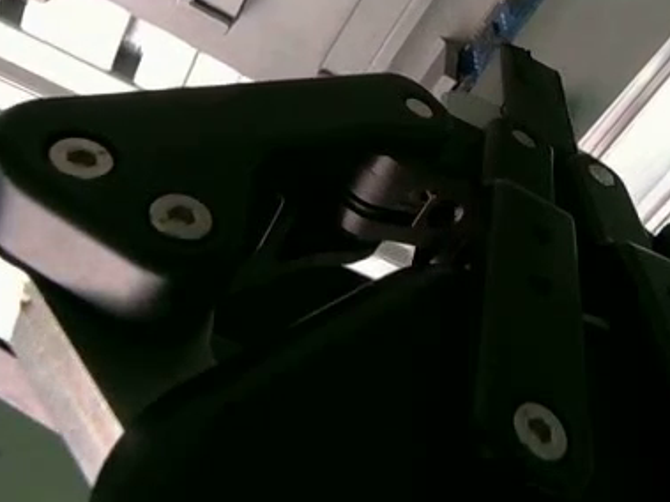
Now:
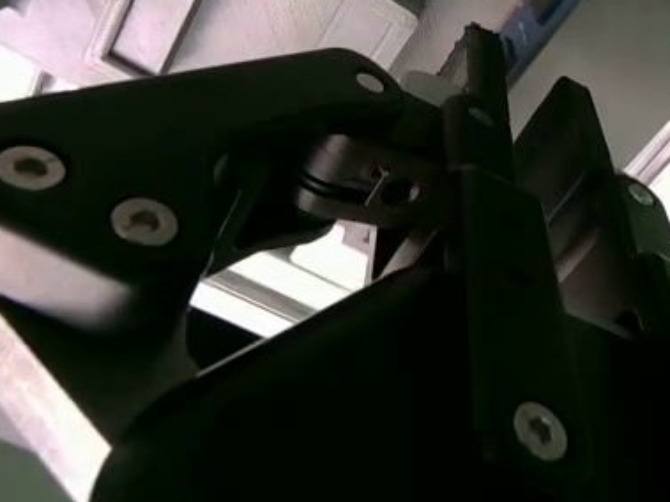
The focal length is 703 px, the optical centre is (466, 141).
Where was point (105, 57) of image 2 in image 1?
[192, 2]
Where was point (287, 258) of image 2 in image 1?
hidden
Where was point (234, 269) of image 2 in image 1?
hidden
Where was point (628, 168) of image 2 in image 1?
[622, 96]
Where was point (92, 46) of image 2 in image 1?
out of view
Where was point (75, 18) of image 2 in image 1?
out of view
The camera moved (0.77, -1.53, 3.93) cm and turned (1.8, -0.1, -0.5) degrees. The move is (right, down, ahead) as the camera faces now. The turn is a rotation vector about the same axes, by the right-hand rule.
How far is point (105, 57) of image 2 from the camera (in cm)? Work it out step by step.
In image 1: (192, 2)
Lens distortion: small
Without the rotation = (192, 2) rotated by (-1.8, 0.1, 0.5) degrees = (196, 23)
Parallax in x = 196 - 105 = 91 px
Pixels from centre = 196 - 466 = -270 px
Depth = (focal length * move right - pixels from centre * move ahead) / parallax = (703 * 0.77 - (-270) * 3.93) / 91 = (541.31 - (-1061.1)) / 91 = 1602.41 / 91 = 17.6 cm
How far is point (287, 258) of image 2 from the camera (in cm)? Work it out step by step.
In image 1: hidden, so can't triangulate
Estimated depth ~ 22.6 cm
